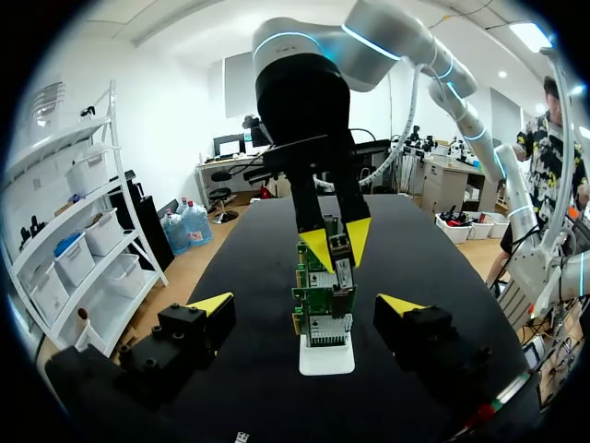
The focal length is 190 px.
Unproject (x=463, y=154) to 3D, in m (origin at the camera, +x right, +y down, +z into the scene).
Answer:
(2.466, -1.101, 2.095)

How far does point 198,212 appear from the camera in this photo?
1781mm

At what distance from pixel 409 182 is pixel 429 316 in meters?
2.830

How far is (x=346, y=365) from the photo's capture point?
22.3 centimetres

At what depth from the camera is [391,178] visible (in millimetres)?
2670

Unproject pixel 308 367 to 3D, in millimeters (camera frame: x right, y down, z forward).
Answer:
(6, 205, 226)

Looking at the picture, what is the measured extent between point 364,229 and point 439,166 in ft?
6.598

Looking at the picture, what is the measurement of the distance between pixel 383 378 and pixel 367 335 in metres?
0.084

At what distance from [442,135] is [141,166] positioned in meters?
4.365

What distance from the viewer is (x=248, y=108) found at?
2.645 metres

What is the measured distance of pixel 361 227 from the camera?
6.95 inches

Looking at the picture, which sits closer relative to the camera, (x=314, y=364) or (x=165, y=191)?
(x=314, y=364)

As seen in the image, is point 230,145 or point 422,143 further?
point 230,145

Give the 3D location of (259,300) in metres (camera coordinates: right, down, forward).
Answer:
(-0.087, 0.146, 0.354)

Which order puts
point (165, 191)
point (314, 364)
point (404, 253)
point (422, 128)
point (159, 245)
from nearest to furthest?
point (314, 364)
point (404, 253)
point (159, 245)
point (165, 191)
point (422, 128)

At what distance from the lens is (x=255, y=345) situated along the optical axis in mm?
265

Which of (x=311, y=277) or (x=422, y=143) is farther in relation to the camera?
(x=422, y=143)

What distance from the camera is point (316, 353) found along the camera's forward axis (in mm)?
246

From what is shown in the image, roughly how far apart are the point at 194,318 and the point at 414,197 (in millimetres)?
2939

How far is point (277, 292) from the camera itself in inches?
14.68

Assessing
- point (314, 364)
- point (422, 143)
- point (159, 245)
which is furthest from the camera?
point (422, 143)

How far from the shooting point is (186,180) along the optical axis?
7.601 feet

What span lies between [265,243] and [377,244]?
309 mm
